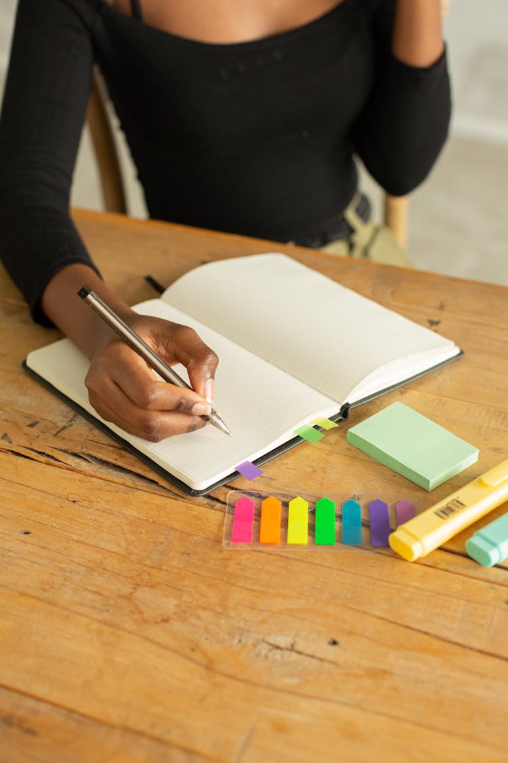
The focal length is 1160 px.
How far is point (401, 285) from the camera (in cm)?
93.7
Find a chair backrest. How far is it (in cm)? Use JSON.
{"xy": [105, 150], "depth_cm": 121.9}
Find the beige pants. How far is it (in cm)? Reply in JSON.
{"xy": [368, 242], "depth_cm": 117.3}
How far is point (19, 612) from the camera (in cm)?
64.5
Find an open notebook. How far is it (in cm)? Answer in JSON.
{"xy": [265, 360], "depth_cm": 82.7}
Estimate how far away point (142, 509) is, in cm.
70.6
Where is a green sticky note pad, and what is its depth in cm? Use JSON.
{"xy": [412, 445], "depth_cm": 74.1}
